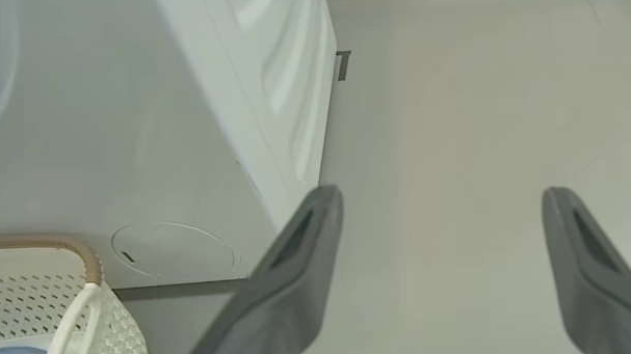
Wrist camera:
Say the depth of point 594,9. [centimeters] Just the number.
77.3
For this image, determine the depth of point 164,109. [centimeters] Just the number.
37.7
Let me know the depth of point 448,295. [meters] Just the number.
0.503
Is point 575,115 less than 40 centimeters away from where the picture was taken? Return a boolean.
False
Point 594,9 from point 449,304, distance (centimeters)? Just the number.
59.2
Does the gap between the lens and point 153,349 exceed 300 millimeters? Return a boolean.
True
